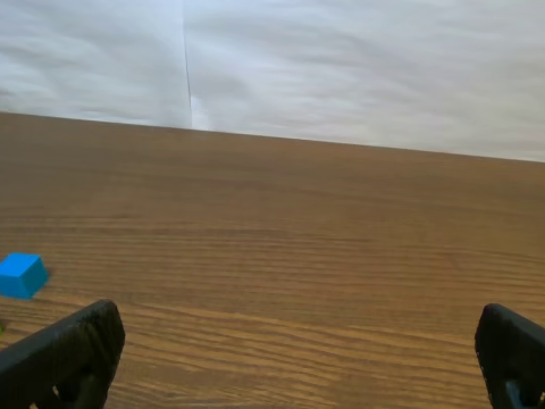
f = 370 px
If a curtain were drawn across the photo starting from the right edge, would the small blue cube @ [19, 276] be hidden before the centre is?
Answer:
no
Suppose the small blue cube @ [19, 276] was the goal and the gripper had been traveling to the right as the camera sees it. Has it overshot or stopped short?
Answer:
overshot
